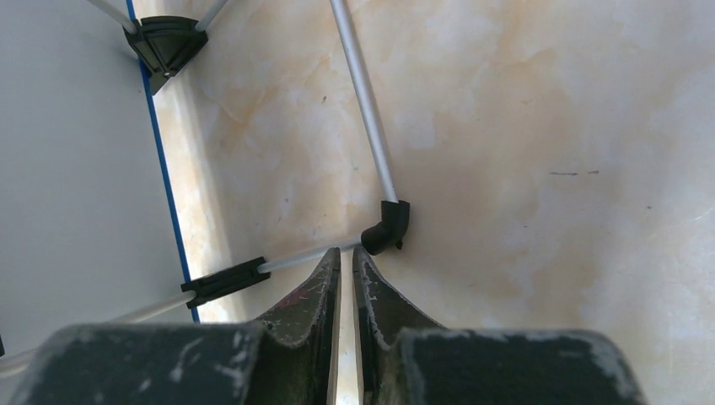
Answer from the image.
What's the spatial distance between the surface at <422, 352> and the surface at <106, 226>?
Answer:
Approximately 16.7 cm
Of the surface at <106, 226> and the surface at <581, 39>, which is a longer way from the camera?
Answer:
The surface at <106, 226>
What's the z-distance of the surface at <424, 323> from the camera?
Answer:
Approximately 7.6 cm
